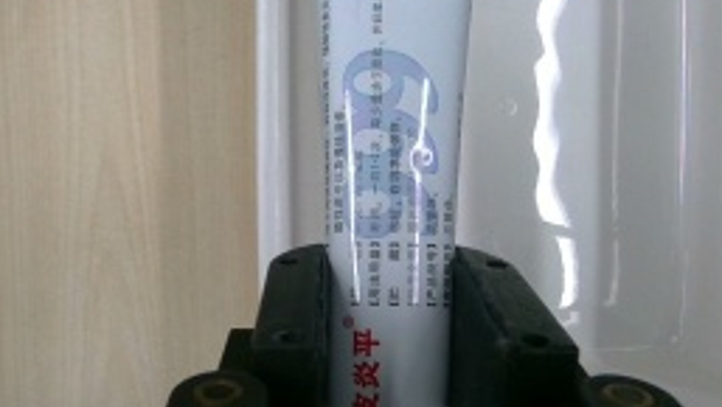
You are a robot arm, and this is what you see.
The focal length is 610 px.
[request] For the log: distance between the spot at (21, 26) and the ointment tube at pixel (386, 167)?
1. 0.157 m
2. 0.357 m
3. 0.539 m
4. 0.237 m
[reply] 4.
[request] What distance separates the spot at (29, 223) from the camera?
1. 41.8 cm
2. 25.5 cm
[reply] 2.
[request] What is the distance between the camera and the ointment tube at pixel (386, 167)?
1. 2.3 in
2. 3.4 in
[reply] 2.
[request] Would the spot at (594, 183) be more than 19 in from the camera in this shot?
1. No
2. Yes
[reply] 1.
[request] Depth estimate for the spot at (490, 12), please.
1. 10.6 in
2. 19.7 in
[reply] 1.
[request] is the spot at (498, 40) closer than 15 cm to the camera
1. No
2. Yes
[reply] 1.
